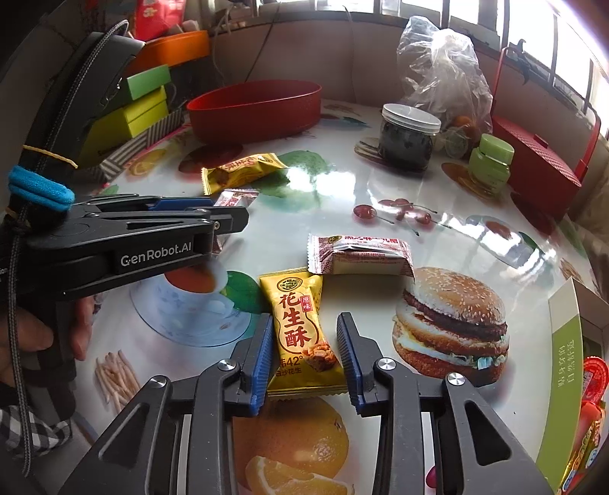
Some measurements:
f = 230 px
How far off is pixel column 260, row 219 from whoever took this picture? approx. 18.4 cm
Given the yellow peanut crisp packet at column 301, row 335 and pixel column 331, row 182, return the one closer to the camera. the yellow peanut crisp packet at column 301, row 335
For this photo, is pixel column 137, row 261 or pixel column 362, row 130 closer to the camera? pixel column 137, row 261
Tell me: pixel column 426, row 391 or pixel column 269, row 269, which is nearer the camera? pixel column 426, row 391
Give me the direct distance from pixel column 260, row 219 to the yellow peanut crisp packet at column 301, row 335. approx. 10.9 cm
